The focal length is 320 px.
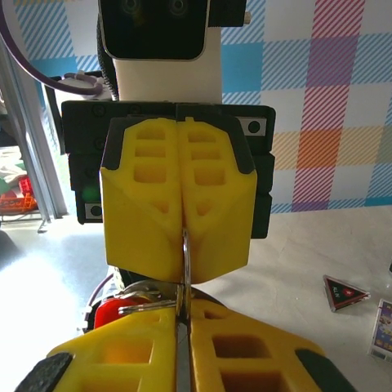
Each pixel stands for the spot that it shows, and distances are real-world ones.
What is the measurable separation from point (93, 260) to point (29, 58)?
1.296 feet

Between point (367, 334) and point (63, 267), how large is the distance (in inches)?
19.44

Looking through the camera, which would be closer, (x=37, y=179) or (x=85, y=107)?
(x=85, y=107)

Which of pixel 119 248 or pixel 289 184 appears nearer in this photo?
pixel 119 248

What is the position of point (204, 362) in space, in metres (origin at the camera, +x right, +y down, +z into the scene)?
(0.002, 0.031, 0.060)

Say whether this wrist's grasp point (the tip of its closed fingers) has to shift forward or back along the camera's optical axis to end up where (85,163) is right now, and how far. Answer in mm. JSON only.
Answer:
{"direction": "forward", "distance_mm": 56}

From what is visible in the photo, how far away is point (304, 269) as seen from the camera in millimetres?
549

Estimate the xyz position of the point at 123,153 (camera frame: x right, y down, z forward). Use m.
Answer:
(-0.024, -0.014, 0.104)

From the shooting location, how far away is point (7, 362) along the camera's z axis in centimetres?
41.0

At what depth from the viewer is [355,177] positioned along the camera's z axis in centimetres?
74.4

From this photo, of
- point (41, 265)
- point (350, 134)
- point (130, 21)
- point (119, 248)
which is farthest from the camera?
point (350, 134)

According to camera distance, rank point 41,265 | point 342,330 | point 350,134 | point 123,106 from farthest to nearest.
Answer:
point 350,134
point 41,265
point 342,330
point 123,106

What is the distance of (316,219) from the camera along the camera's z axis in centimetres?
67.5

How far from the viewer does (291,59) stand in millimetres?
608

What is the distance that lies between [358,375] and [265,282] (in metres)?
0.174

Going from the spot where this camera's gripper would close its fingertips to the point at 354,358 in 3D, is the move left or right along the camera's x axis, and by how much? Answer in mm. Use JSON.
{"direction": "right", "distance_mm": 202}

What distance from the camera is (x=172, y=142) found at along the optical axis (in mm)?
113

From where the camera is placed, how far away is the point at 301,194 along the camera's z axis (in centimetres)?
75.4

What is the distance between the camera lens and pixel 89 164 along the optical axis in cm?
14.9

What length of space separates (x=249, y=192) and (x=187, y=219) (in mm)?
23

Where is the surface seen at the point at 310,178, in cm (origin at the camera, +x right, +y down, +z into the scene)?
(25.7, -4.0, 73.6)

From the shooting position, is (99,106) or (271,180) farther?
(271,180)

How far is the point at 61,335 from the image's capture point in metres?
0.446

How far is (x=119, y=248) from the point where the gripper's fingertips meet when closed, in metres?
0.028

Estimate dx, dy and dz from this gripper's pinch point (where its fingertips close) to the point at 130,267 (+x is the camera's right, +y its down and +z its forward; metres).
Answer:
(-0.016, -0.014, 0.004)

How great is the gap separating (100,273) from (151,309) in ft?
1.671

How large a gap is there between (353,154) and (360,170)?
48mm
